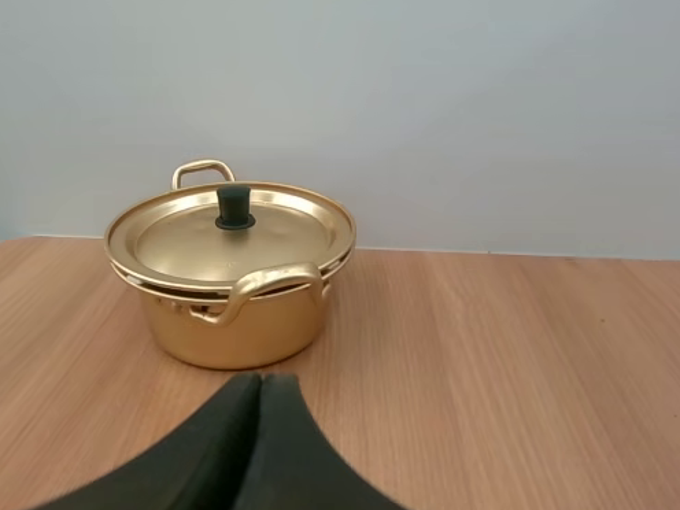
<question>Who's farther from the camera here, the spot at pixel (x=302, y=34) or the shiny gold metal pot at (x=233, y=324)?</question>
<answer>the spot at pixel (x=302, y=34)</answer>
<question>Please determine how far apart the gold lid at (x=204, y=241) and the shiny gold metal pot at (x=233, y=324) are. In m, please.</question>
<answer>0.060 meters</answer>
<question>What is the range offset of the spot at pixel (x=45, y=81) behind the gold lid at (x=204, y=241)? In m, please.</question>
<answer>0.098 meters</answer>
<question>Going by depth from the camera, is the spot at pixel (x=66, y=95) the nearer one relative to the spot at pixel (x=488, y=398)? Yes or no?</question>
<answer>no</answer>
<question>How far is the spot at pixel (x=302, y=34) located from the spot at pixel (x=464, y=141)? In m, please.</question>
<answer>0.159 meters</answer>
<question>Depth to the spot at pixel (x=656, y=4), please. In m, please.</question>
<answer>0.400 meters</answer>
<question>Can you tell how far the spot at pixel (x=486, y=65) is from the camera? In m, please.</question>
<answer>0.425 meters</answer>
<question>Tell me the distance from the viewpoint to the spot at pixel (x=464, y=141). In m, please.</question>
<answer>0.456 meters</answer>
